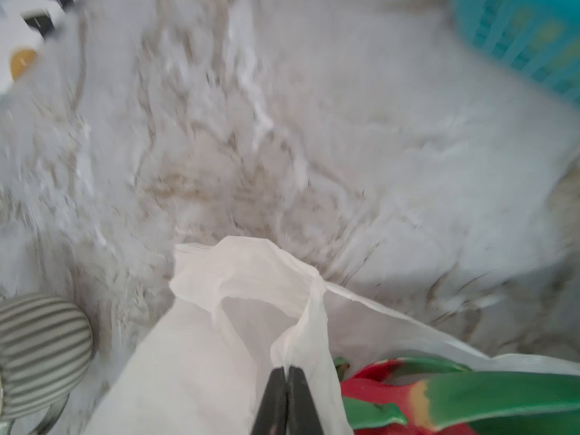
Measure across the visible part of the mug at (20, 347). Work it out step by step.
True size: about 13.0 cm
Edge pixels: (5, 301), (49, 429)
Apparent size = sqrt((49 - 5)^2 + (429 - 301)^2) = 135 px
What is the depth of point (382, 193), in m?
0.179
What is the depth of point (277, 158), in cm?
20.3
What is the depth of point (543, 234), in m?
0.151
